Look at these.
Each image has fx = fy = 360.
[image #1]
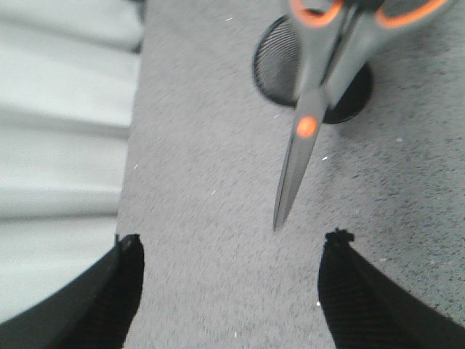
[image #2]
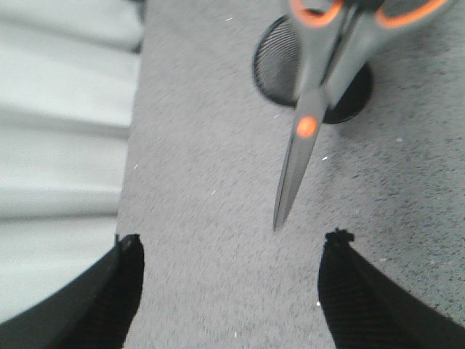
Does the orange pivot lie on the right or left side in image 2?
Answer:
right
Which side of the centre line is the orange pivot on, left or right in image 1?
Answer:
right
